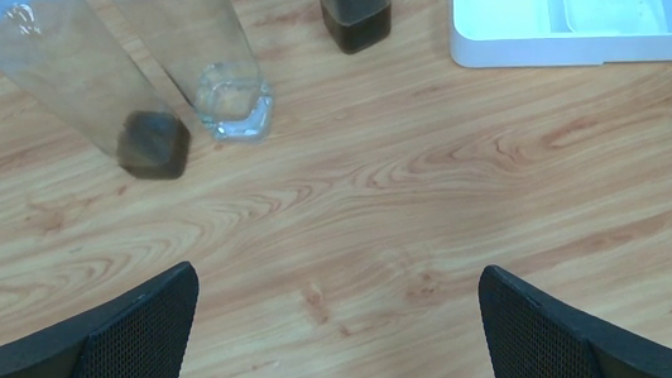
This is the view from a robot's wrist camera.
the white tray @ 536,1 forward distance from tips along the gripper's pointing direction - 38 cm
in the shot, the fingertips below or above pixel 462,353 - above
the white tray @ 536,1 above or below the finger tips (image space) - above
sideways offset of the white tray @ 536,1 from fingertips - 19 cm to the right
